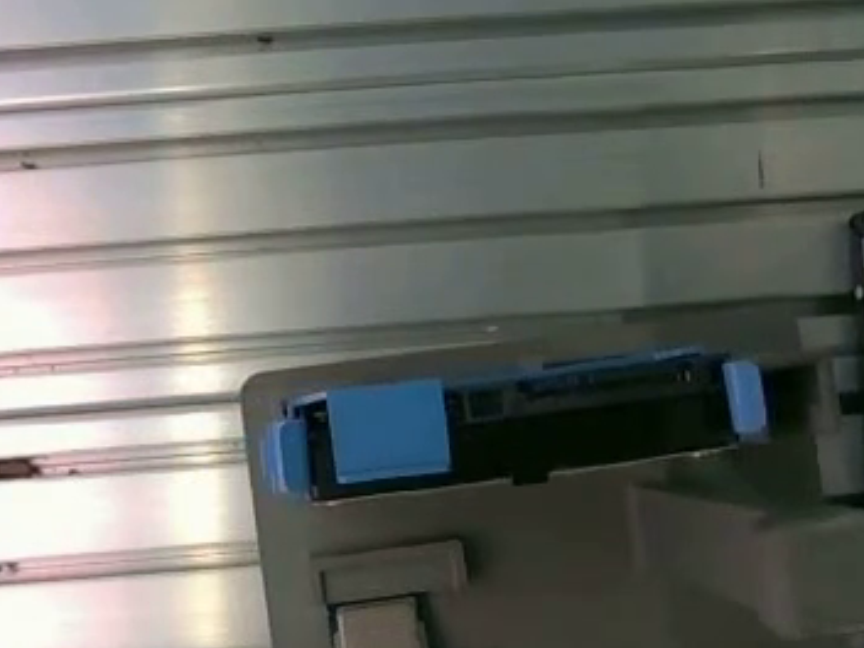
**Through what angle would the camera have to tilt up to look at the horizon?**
82 deg.

